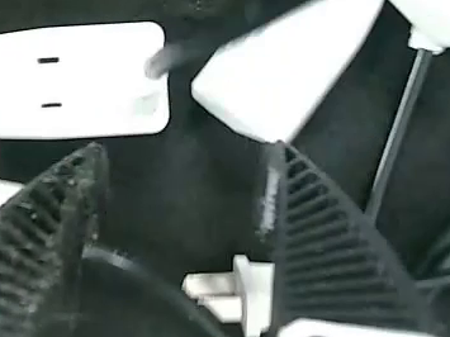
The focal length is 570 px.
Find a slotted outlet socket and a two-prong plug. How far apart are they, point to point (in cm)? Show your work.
Slotted outlet socket: at (69, 99), depth: about 15.5 cm
Two-prong plug: at (230, 292), depth: about 16.4 cm
Offset in the image plane: about 7.1 cm
Depth offset = 16.4 - 15.5 = 0.9 cm
Straight-line distance = sqrt(offset in the image plane^2 + depth offset^2) = sqrt(7.1^2 + 0.9^2) = 7.2 cm
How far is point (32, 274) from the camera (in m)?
0.093
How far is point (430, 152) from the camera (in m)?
0.172
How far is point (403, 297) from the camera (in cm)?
8.8
